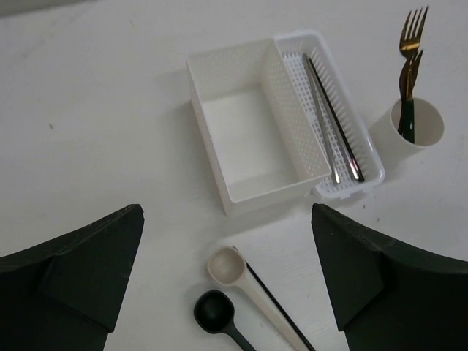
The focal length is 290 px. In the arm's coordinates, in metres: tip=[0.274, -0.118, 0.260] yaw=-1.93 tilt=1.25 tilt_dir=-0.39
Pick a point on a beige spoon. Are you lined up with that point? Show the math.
Beige spoon: pixel (227, 263)
Going straight down, the gripper lands at: (219, 255)
Gap right in the picture ≈ 0.010 m
Gap up in the picture ≈ -0.008 m
Picture right, in the arm's axes = (cos(yaw), sin(yaw)) = (cos(-1.93), sin(-1.93)) = (-0.352, -0.936)
Picture up, in the arm's axes = (-sin(yaw), cos(yaw)) = (0.936, -0.352)
Move = gap right × picture right + gap up × picture up = 0.010 × (-0.352, -0.936) + (-0.008) × (0.936, -0.352) = (-0.011, -0.007) m
Target = tip + move = (0.274, -0.118) + (-0.011, -0.007) = (0.263, -0.125) m
Distance to move = √((-0.011)² + (-0.007)²) = 0.013 m
Lined up (within 0.02 m)? 0.013 < 0.02, so yes
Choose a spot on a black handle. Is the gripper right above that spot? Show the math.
Black handle: pixel (231, 330)
Going straight down, the gripper lands at: (219, 255)
Gap right in the picture ≈ 0.015 m
Gap up in the picture ≈ -0.085 m
Picture right, in the arm's axes = (cos(yaw), sin(yaw)) = (cos(-1.93), sin(-1.93)) = (-0.352, -0.936)
Picture up, in the arm's axes = (-sin(yaw), cos(yaw)) = (0.936, -0.352)
Move = gap right × picture right + gap up × picture up = 0.015 × (-0.352, -0.936) + (-0.085) × (0.936, -0.352) = (-0.085, 0.016) m
Target = tip + move = (0.274, -0.118) + (-0.085, 0.016) = (0.189, -0.102) m
Distance to move = √((-0.085)² + 0.016²) = 0.086 m
Lined up (within 0.02 m)? 0.086 ≥ 0.02, so no
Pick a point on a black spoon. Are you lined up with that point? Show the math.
Black spoon: pixel (213, 311)
Going straight down, the gripper lands at: (219, 255)
Gap right in the picture ≈ -0.006 m
Gap up in the picture ≈ -0.064 m
Picture right, in the arm's axes = (cos(yaw), sin(yaw)) = (cos(-1.93), sin(-1.93)) = (-0.352, -0.936)
Picture up, in the arm's axes = (-sin(yaw), cos(yaw)) = (0.936, -0.352)
Move = gap right × picture right + gap up × picture up = -0.006 × (-0.352, -0.936) + (-0.064) × (0.936, -0.352) = (-0.058, 0.028) m
Target = tip + move = (0.274, -0.118) + (-0.058, 0.028) = (0.216, -0.090) m
Distance to move = √((-0.058)² + 0.028²) = 0.064 m
Lined up (within 0.02 m)? 0.064 ≥ 0.02, so no
